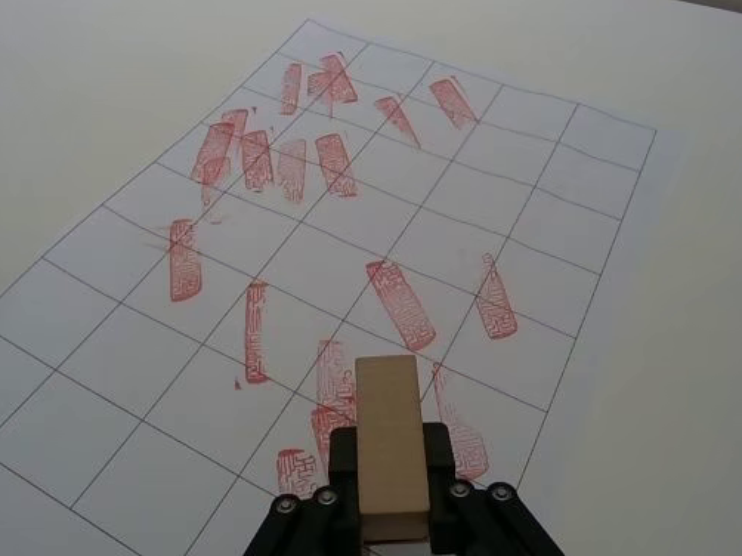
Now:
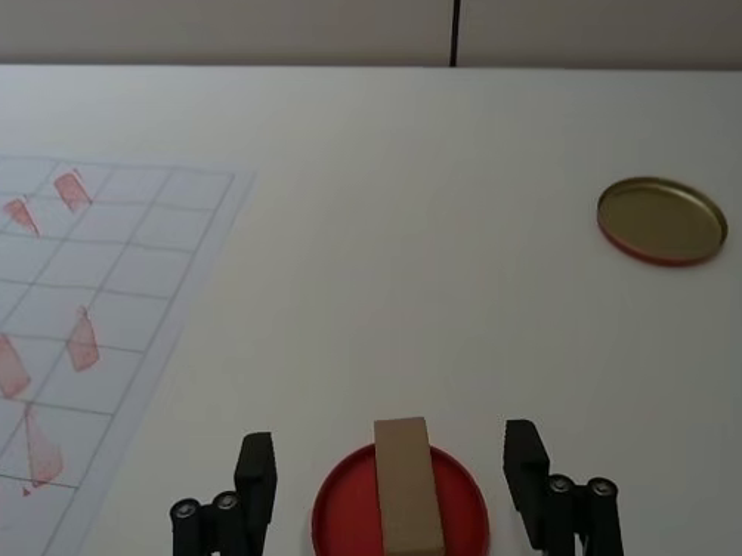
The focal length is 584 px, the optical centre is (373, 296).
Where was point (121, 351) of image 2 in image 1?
[545, 327]
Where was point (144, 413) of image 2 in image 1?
[584, 421]
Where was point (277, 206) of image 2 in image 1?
[718, 185]
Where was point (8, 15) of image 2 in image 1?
out of view
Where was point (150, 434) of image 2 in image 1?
[596, 452]
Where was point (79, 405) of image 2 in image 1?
[499, 386]
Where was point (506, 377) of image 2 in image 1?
out of view
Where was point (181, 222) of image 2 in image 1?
[596, 175]
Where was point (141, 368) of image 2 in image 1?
[572, 358]
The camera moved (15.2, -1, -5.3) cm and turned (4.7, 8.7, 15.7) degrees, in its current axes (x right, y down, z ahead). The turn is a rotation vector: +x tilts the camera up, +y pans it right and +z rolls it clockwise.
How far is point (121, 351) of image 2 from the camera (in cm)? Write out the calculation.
Same point in image 1: (545, 327)
Lens distortion: small
Without the rotation = (545, 327) rotated by (-4.7, -8.7, -15.7) degrees = (462, 338)
Shift in x = 462 − 121 = 341 px
Pixels from centre = 462 − 373 = 89 px
Depth = (focal length × move right − pixels from centre × move ahead) ÷ shift = (584 × 15.2 − 89 × (-5.3)) ÷ 341 = (8876.8 − (-471.7)) ÷ 341 = 9348.5 ÷ 341 = 27.4 cm
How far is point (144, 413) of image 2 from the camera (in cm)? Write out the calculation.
Same point in image 1: (584, 421)
Lens distortion: small
Without the rotation = (584, 421) rotated by (-4.7, -8.7, -15.7) degrees = (523, 416)
Shift in x = 523 − 144 = 379 px
Pixels from centre = 523 − 373 = 150 px
Depth = (focal length × move right − pixels from centre × move ahead) ÷ shift = (584 × 15.2 − 150 × (-5.3)) ÷ 379 = (8876.8 − (-795)) ÷ 379 = 9671.8 ÷ 379 = 25.5 cm
